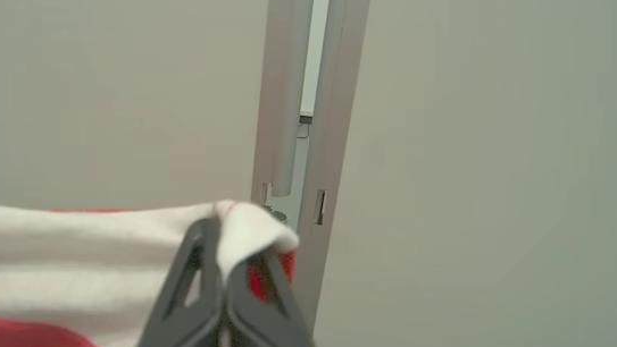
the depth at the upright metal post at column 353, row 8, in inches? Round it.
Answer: Estimated at 19 inches.
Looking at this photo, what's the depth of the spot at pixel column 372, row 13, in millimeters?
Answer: About 474 millimeters.
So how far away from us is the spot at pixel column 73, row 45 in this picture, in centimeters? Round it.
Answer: Around 49 centimeters.
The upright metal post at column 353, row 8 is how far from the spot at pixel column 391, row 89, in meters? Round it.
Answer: Looks like 0.07 meters.
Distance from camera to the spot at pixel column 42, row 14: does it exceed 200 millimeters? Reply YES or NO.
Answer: YES
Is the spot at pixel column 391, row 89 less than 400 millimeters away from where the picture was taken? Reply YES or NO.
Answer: NO
